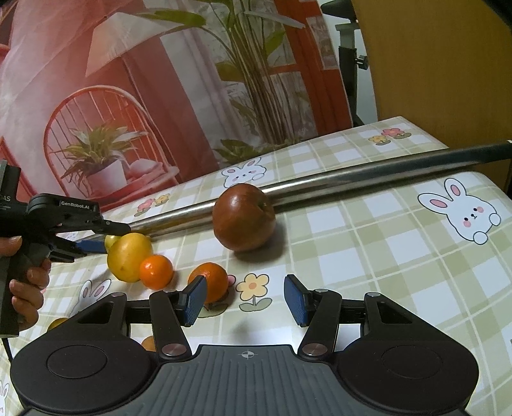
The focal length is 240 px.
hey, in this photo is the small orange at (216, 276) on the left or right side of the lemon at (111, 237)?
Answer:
Right.
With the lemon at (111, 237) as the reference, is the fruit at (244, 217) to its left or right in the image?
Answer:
Right.
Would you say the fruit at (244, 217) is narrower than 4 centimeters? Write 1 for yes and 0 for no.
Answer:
0
